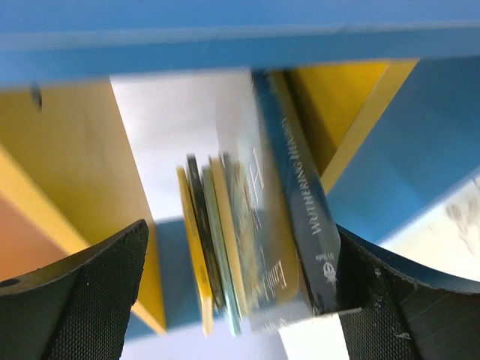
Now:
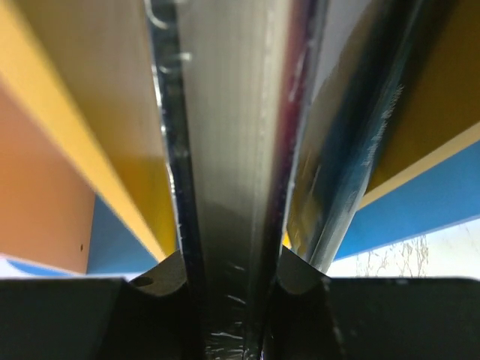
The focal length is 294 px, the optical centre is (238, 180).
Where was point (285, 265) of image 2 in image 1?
on the gripper
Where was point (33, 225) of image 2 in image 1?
hidden
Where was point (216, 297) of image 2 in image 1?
moved
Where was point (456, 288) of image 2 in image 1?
on the gripper
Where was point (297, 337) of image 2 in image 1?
on the gripper
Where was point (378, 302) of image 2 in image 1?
on the gripper
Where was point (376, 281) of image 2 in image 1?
on the gripper
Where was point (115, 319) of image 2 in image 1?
on the gripper
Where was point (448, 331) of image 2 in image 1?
on the gripper
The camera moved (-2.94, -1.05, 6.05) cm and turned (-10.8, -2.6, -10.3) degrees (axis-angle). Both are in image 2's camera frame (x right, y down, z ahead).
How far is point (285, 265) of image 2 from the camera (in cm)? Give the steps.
Match in image 1: it moves with the camera, so can't triangulate
Depth ≈ 8.5 cm
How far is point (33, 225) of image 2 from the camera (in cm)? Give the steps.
Match in image 1: hidden, so can't triangulate
Depth ≈ 29.4 cm
